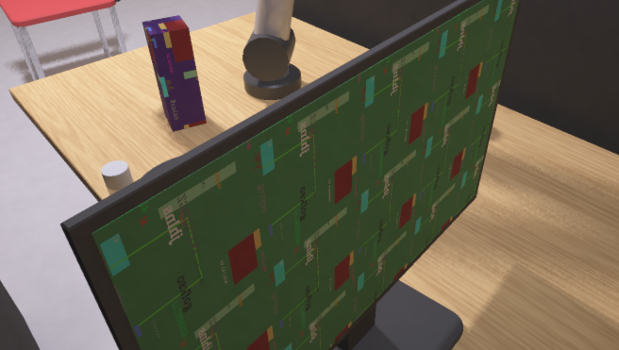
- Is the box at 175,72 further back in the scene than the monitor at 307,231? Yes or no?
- yes
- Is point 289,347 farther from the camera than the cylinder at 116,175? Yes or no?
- no
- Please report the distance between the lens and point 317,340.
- 19.5 inches
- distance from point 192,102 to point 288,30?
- 9.8 inches
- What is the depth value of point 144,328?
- 11.8 inches
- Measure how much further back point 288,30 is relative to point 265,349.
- 25.5 inches
